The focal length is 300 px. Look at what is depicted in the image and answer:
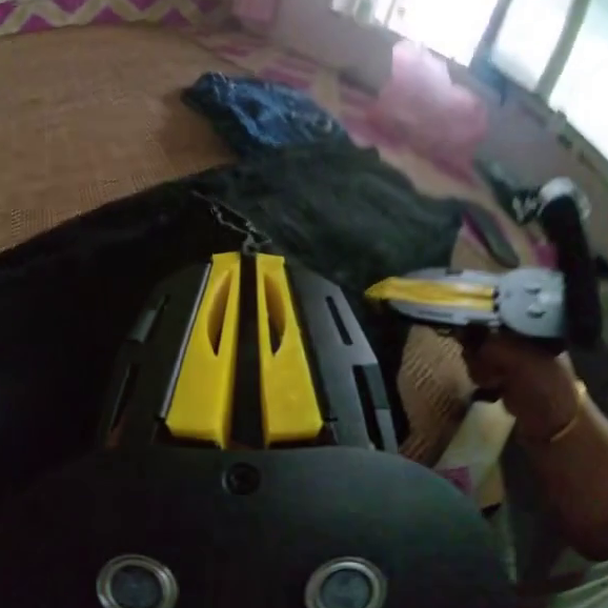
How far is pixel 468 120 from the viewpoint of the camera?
0.854 metres

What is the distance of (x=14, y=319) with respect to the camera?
202mm

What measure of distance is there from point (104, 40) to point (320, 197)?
1387 mm

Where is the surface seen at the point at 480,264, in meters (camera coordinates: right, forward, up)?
(0.370, 0.570, 0.068)

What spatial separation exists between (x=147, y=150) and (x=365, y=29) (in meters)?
1.535

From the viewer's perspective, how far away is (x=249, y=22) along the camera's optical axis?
1487mm

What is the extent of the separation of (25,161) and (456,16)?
1.915m

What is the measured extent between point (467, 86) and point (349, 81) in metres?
0.613

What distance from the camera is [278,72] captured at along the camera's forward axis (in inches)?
39.22

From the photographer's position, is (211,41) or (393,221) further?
(211,41)

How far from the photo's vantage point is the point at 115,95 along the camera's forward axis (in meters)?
0.503

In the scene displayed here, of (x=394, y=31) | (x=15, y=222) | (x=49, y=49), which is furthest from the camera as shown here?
(x=394, y=31)

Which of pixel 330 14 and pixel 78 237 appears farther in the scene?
pixel 330 14

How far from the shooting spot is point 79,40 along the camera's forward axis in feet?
2.391

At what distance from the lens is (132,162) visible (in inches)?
15.36

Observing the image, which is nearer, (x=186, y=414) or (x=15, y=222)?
(x=186, y=414)

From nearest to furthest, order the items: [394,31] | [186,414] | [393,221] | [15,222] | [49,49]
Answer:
1. [186,414]
2. [15,222]
3. [393,221]
4. [49,49]
5. [394,31]

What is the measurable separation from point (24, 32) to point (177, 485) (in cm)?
230.1

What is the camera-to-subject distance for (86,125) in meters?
0.404

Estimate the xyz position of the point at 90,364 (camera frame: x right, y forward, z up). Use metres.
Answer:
(-0.186, 0.223, -0.062)

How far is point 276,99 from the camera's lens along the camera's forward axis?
0.603 meters

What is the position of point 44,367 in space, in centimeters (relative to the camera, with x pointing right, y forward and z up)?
(-22.5, 20.0, -6.8)

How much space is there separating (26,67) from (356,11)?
64.82 inches
